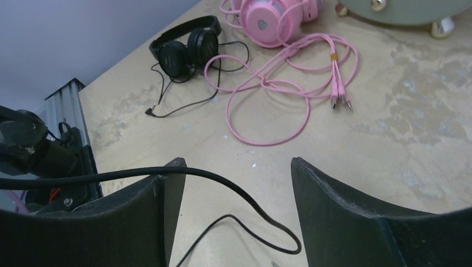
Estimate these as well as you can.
If you crop this photo from the top edge downward, is the pink ear cup at (x=261, y=11) the last of the two to be cut away, compared with the loose-cabled black headphones at (x=179, y=58)?
no
Reading the photo as a north-up map, which of the pink ear cup at (x=261, y=11) or the loose-cabled black headphones at (x=179, y=58) would you reach first when walking in from its southern edge?
the loose-cabled black headphones
Suppose the pink ear cup at (x=261, y=11) leans over sideways onto the loose-cabled black headphones at (x=179, y=58). Which side of the pink ear cup at (x=261, y=11) should be propped, right or left, camera's view?
left
If the loose-cabled black headphones at (x=179, y=58) and the pink ear cup at (x=261, y=11) were accidentally swapped, on which side of the loose-cabled black headphones at (x=179, y=58) would the pink ear cup at (x=261, y=11) then be, right or left?
left
